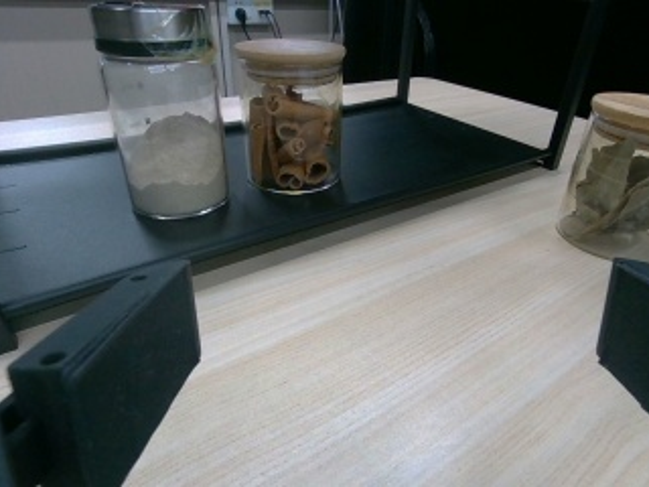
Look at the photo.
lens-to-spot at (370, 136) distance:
44.3 centimetres
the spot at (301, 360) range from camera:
19.2 centimetres
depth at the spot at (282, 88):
29.0 centimetres
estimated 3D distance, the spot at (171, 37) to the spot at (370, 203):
14.8 centimetres
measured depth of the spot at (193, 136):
25.9 centimetres
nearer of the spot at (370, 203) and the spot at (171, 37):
the spot at (171, 37)
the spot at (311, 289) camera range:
23.6 centimetres
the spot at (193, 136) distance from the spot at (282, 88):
6.9 centimetres
